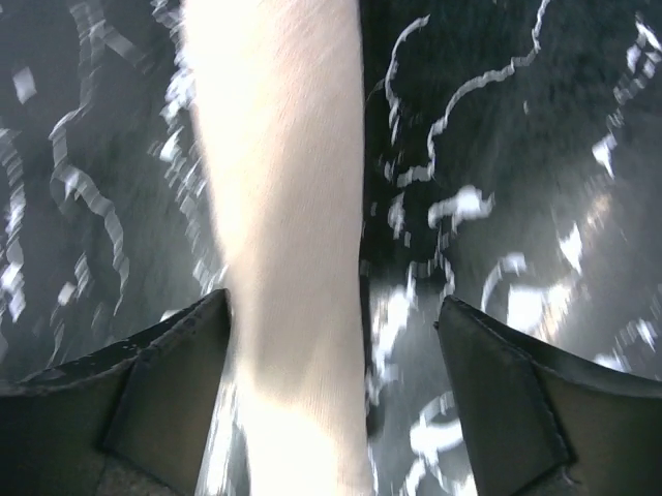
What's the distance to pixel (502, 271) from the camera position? 15.6 cm
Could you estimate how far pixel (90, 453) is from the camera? 6.6 cm
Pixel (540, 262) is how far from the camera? 15.3 cm
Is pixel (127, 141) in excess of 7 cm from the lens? yes
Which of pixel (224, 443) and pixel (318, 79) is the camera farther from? pixel (224, 443)
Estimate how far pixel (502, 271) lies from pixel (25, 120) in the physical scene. 20.8 cm
